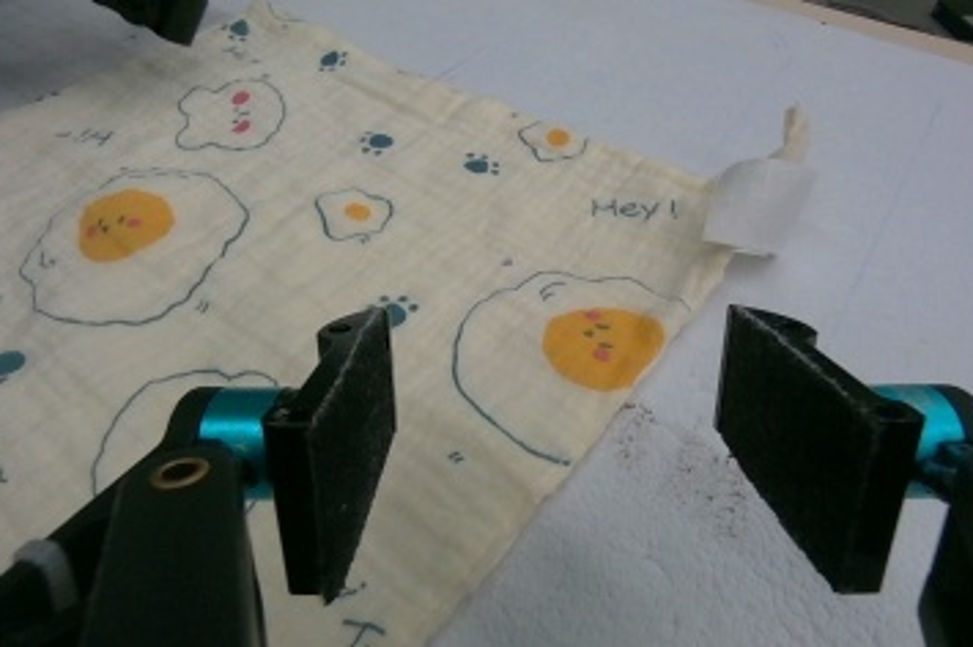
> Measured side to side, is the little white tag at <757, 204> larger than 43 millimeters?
no
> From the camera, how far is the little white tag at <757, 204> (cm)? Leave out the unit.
21.4
